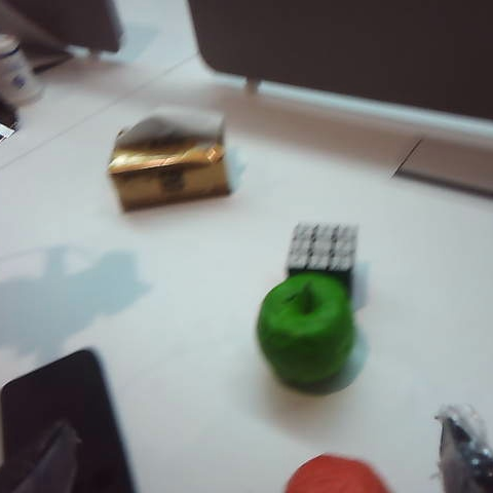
For the black phone versus the gold tissue box at x=166, y=159 in the camera frame, the vertical direction is down.
The horizontal direction the black phone must move in the image to reach the apple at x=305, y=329 is right.
the depth move for the apple to reach the gold tissue box at x=166, y=159, relative to the camera, is farther
The orange-red wrinkled fruit at x=326, y=472, compared to the black phone, appears on the right side in the image.
The apple is the target; the vertical direction the gold tissue box at x=166, y=159 needs to travel in the image is down.
